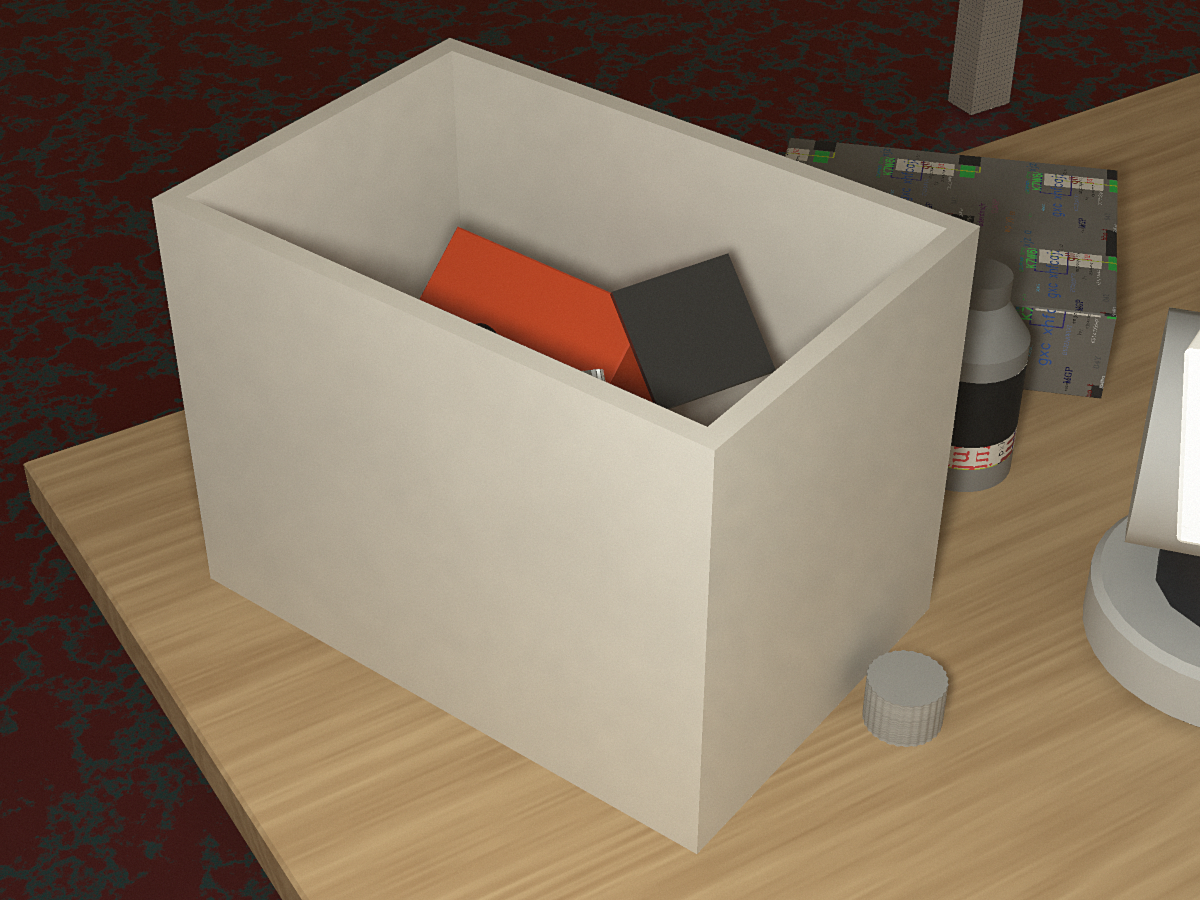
I need to know which is nearer the camera, the point at [973, 97] or the tile at [692, 332].
=> The tile at [692, 332] sits closer.
how much behind the point at [931, 347] is the point at [955, 453]
I need it in meters.
=> Roughly 0.186 m farther from the camera.
I'm wondering how far the tile at [692, 332] is from the cap at [905, 698]. I need it in meters.
=> About 0.194 m apart.
How much distance separates the camera from the cap at [905, 698] (meters)?
=> About 0.913 m from the camera.
If I'm looking through this camera, how far away is the point at [200, 161] (meters)?
=> The camera is 3.091 m from the point at [200, 161].
Which lies at the greater depth: the point at [882, 103] or the point at [1189, 754]?
=> The point at [882, 103].
